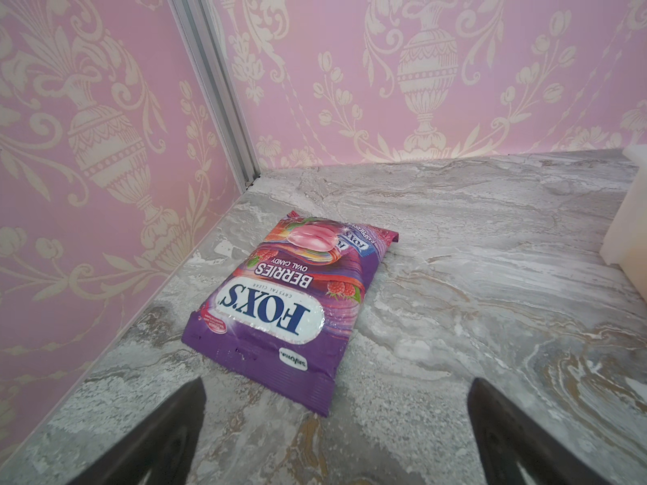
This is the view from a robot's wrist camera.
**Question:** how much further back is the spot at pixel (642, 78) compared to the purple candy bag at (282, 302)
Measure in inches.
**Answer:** 4.4

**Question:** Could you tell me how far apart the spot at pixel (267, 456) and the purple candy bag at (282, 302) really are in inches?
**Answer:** 3.4

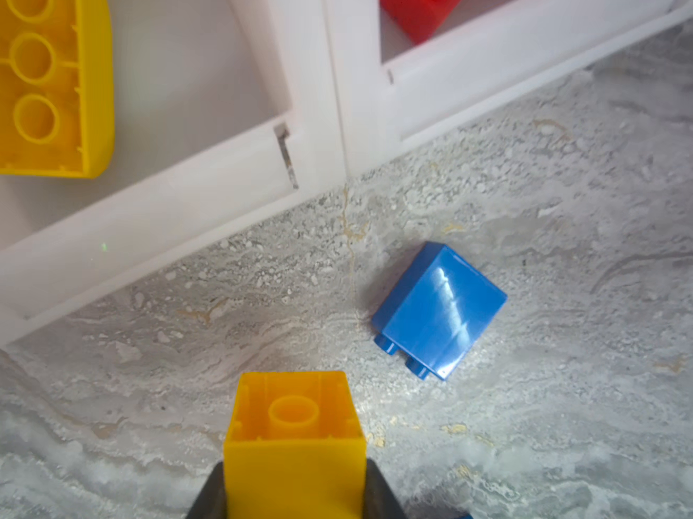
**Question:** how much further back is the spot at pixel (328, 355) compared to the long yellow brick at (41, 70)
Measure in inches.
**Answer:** 1.9

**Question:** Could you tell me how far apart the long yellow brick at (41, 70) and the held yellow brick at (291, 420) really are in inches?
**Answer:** 4.8

